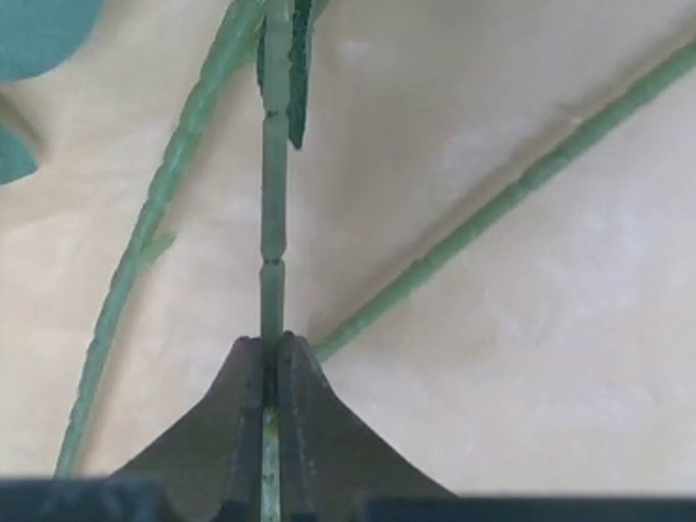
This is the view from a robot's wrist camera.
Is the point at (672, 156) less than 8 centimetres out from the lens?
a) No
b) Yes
a) No

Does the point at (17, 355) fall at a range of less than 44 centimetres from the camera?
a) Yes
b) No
a) Yes

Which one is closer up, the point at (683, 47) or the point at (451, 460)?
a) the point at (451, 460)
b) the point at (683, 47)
b) the point at (683, 47)

